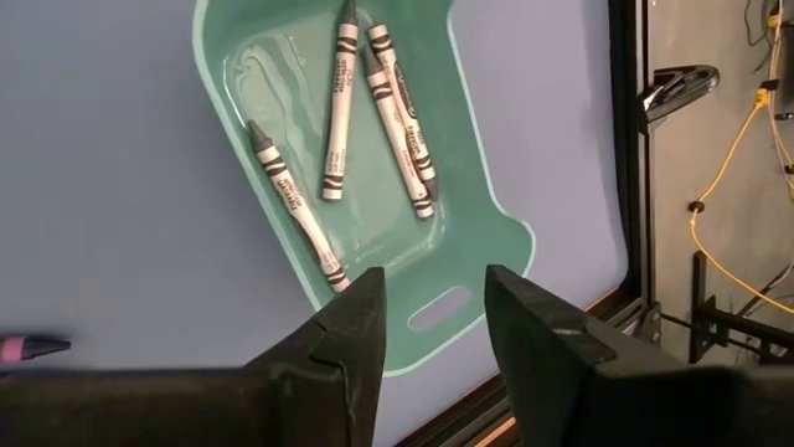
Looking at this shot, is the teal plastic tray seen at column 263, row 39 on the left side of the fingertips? yes
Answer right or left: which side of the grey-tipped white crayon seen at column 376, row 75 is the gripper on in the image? right
